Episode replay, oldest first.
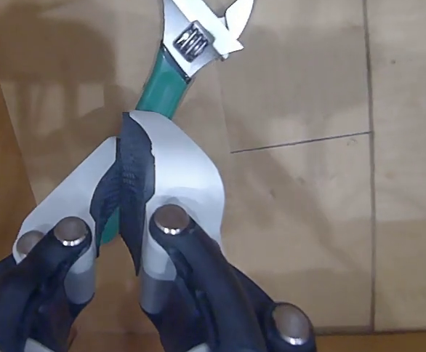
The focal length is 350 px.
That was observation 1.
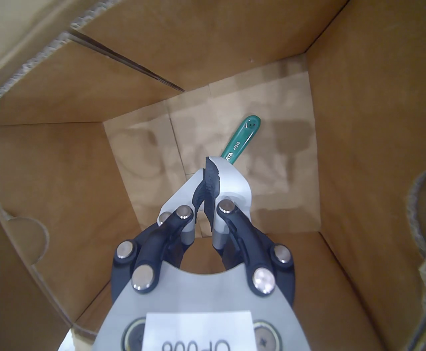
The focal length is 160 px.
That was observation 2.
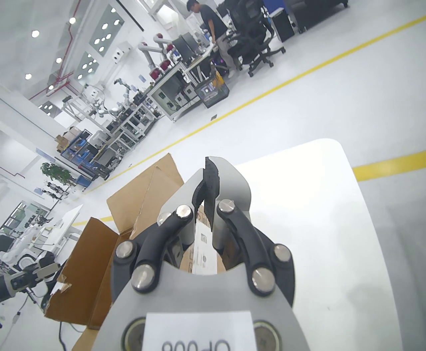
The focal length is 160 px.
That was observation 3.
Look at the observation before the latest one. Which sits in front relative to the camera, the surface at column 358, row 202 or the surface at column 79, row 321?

The surface at column 358, row 202.

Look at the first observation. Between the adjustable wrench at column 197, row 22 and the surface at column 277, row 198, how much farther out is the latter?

1.8 inches.

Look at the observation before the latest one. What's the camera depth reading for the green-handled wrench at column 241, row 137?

7.6 inches.

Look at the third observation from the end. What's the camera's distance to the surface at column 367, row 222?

7.5 inches.

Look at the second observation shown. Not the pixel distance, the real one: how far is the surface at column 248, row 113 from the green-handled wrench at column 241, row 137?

1.3 inches.

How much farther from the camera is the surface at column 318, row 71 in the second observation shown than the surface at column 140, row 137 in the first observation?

1.3 inches.

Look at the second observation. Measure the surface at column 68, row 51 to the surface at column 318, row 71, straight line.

7.7 inches.

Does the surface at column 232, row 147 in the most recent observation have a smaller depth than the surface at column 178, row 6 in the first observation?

No.

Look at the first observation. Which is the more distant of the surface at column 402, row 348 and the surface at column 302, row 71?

The surface at column 402, row 348.

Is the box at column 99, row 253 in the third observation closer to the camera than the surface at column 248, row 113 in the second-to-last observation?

No.

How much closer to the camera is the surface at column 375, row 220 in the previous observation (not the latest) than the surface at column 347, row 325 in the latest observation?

3.9 inches.

